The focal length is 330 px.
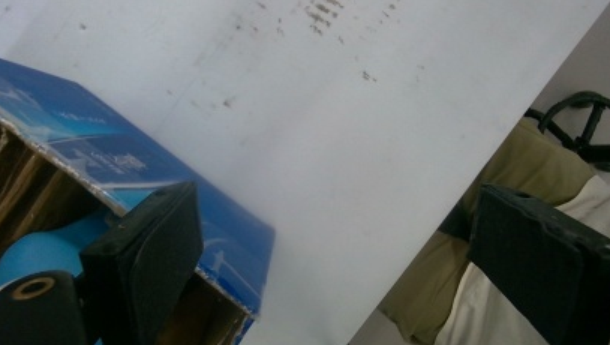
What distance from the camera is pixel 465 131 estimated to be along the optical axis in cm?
34.9

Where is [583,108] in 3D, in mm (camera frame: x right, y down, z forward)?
(885, -203, 1032)

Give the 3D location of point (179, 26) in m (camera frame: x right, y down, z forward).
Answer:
(-0.124, -0.144, 0.319)

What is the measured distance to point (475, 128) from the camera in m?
0.350

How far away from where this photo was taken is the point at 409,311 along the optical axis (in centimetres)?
50.0

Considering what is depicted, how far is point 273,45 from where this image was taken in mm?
327

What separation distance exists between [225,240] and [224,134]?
13.8 centimetres

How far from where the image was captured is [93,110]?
269mm

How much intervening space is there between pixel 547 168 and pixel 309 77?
15.33 inches

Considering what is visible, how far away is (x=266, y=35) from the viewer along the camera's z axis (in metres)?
0.325

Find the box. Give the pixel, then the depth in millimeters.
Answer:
(98, 152), 199 millimeters

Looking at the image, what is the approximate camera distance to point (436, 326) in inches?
19.16

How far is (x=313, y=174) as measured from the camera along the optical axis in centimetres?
33.9

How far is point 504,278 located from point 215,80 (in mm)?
305

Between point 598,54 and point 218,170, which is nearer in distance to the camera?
point 218,170

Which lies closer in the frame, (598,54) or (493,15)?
(493,15)

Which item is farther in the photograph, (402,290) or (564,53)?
(402,290)

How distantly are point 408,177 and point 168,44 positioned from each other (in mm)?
280

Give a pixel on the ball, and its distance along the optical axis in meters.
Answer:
[36,257], 0.167 meters
